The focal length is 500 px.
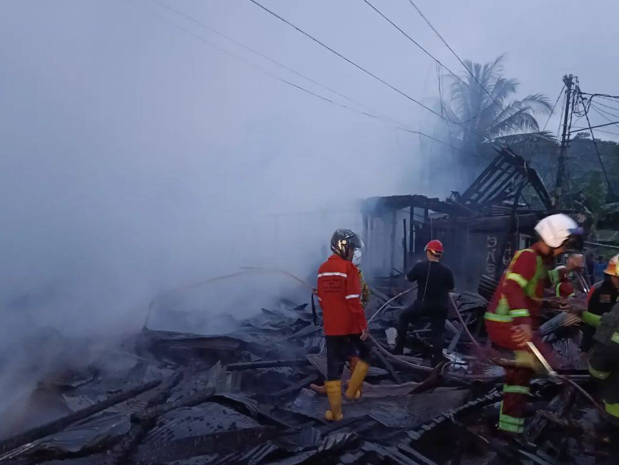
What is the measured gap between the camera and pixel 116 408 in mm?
4361

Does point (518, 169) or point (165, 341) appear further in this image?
point (518, 169)

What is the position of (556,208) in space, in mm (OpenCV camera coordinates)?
(6301, -605, 12575)

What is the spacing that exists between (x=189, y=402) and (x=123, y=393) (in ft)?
2.69

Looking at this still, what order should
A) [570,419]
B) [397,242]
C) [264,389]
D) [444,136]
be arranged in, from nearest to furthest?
[570,419] → [264,389] → [397,242] → [444,136]

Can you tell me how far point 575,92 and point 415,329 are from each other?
16113 millimetres

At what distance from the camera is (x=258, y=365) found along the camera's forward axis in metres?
5.76

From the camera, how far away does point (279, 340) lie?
24.7ft

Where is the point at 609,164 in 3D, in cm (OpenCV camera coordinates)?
(1408, -318, 2317)

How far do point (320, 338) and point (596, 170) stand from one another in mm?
21145

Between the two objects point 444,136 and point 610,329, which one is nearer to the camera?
point 610,329

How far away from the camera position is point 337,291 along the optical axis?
467 centimetres

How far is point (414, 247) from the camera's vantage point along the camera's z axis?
47.1 ft

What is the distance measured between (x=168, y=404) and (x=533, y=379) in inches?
135

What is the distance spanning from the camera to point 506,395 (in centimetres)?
380

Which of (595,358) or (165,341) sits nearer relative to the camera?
(595,358)

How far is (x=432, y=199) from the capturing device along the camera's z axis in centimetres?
1330

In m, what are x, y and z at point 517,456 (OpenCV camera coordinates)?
(1.59, 1.71, 3.75)

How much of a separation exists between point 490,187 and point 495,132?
10.8 m

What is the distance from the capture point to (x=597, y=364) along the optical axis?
2647mm

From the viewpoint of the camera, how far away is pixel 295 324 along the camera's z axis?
28.2 feet

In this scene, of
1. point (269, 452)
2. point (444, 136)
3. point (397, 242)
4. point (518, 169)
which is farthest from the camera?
point (444, 136)

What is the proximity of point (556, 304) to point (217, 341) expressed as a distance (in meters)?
4.00
